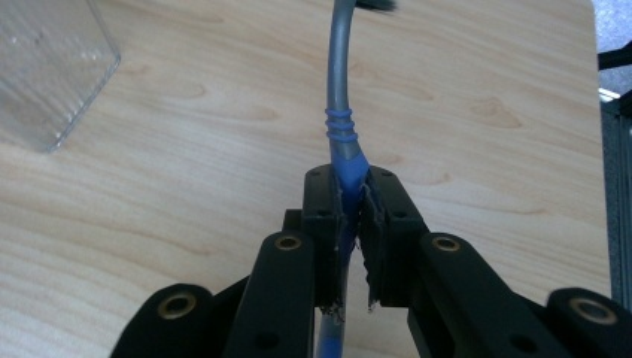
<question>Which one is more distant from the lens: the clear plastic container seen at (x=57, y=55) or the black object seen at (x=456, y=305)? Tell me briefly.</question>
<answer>Farther: the clear plastic container</answer>
